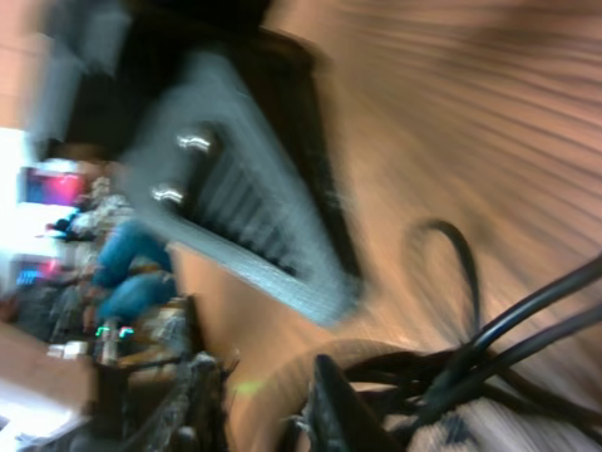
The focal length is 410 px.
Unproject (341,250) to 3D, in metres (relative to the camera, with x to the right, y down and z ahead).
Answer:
(0.010, 0.006, 0.107)

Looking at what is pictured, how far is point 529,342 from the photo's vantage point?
0.162 m

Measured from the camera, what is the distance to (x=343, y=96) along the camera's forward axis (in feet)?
0.936

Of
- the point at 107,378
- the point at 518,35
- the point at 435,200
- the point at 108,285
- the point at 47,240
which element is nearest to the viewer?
the point at 518,35

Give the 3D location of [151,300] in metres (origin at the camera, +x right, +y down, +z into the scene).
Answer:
(-0.654, 0.325, 1.729)

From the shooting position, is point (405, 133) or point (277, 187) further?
point (405, 133)

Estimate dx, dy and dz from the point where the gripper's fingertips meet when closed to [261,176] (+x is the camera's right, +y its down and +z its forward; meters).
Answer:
(-0.004, -0.047, 0.012)

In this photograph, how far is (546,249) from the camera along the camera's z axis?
16.0cm

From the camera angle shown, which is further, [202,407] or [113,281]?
[113,281]

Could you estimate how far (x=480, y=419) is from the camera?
0.178 meters

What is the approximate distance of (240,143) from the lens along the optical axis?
10.7cm

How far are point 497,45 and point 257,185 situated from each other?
0.139 meters

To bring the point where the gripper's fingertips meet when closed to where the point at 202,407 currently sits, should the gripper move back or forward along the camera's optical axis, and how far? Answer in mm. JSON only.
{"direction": "back", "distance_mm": 30}

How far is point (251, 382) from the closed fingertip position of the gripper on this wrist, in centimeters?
31.0

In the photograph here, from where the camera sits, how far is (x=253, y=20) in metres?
0.131

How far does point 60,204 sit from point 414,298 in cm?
304.4

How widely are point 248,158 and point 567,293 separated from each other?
0.126m

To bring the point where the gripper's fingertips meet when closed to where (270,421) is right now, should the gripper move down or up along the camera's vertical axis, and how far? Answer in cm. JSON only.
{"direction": "down", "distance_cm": 13.0}

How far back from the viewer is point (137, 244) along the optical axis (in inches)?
74.50

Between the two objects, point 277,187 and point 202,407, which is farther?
point 277,187

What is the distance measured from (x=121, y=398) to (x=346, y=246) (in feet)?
1.314

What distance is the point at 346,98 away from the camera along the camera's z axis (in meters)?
0.281

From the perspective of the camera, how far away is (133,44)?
3.95 inches

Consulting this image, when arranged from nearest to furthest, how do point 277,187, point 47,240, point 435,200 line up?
point 277,187, point 435,200, point 47,240

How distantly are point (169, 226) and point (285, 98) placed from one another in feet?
0.175

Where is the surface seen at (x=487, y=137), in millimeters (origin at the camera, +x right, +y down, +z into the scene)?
(82, -39, 185)

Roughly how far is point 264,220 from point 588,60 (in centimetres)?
13.3
